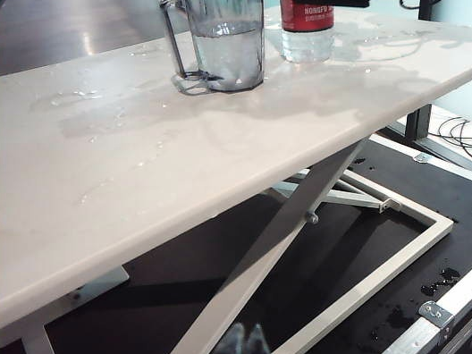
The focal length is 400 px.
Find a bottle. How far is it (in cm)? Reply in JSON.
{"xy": [307, 22], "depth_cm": 47.1}
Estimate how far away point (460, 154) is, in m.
1.672
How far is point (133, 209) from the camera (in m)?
0.267
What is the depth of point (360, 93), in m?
0.407
